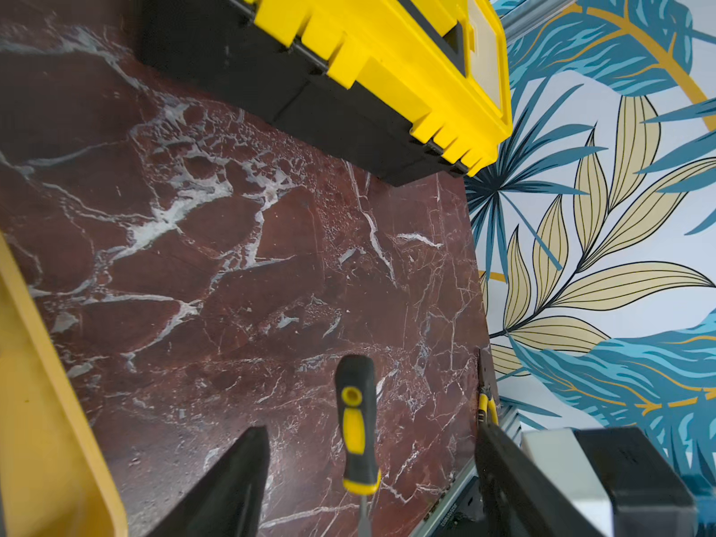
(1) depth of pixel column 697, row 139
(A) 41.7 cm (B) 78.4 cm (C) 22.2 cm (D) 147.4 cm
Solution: (A)
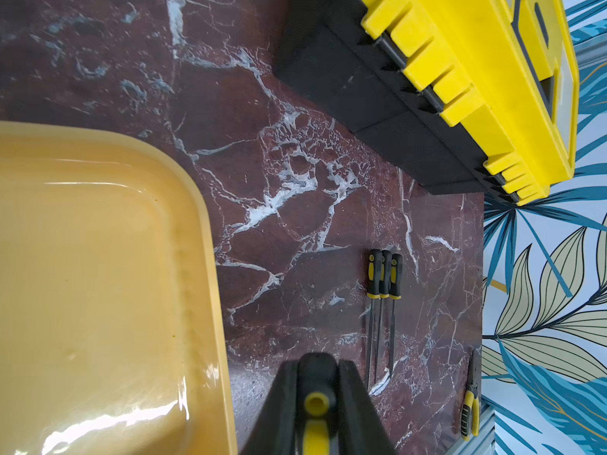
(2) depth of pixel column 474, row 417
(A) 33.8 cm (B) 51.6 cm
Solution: (B)
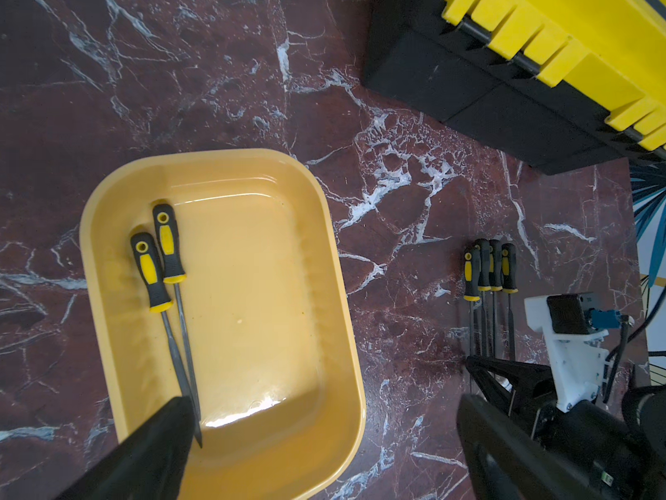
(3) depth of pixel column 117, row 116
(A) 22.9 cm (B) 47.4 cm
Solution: (A)
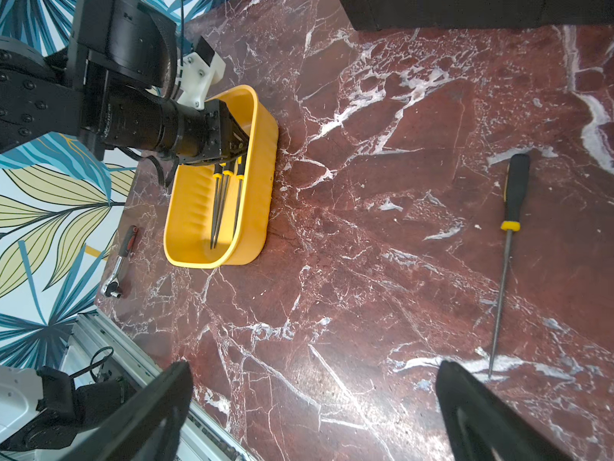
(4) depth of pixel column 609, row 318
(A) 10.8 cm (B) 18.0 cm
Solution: (B)
